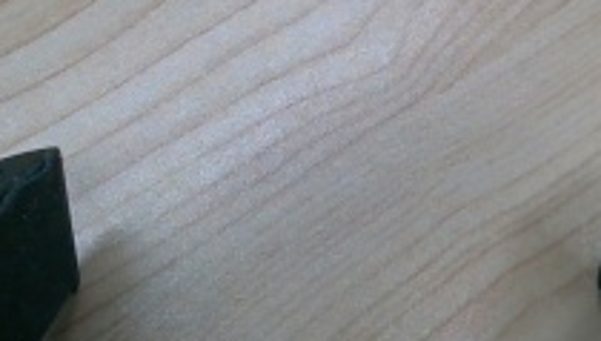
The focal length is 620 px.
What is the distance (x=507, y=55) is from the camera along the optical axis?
118mm

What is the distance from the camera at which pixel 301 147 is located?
10.9 cm

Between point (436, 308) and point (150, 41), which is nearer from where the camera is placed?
point (436, 308)

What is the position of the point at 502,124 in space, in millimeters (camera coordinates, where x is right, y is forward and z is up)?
(36, 112, 8)

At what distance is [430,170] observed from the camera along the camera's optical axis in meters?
0.107

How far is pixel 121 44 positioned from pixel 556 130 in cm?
8.1

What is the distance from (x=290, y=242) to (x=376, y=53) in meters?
0.041

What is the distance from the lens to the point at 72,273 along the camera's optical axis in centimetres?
9.4

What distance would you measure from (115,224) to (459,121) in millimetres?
62

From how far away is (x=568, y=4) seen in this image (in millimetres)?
124

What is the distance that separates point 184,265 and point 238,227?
0.035ft

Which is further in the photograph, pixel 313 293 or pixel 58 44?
pixel 58 44

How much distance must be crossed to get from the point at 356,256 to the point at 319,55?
0.130 ft

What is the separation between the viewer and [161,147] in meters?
0.108

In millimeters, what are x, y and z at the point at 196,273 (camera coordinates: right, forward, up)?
(-17, 99, -17)

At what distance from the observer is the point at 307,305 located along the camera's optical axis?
0.317 ft

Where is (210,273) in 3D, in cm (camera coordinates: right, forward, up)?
(-1.4, 9.9, -1.7)

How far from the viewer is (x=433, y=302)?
0.319 feet

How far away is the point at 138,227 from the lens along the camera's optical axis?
102mm
